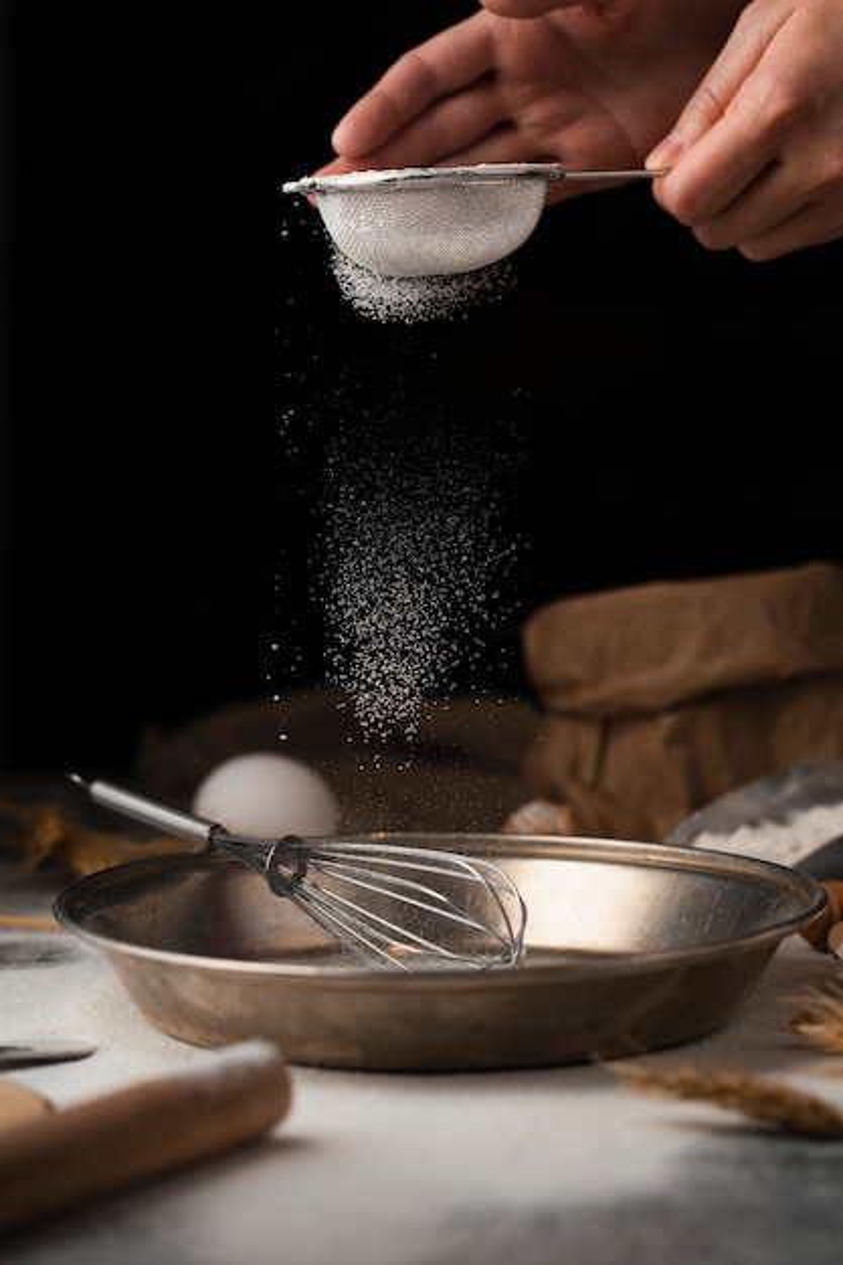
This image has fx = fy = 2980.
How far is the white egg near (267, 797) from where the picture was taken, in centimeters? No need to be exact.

121 cm

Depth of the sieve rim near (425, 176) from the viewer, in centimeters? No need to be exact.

100 cm

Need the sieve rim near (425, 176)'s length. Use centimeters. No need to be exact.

10 cm

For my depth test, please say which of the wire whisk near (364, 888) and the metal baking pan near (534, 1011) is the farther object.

the wire whisk

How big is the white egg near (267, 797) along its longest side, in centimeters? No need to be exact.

6 cm

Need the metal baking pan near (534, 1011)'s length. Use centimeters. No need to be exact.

22 cm

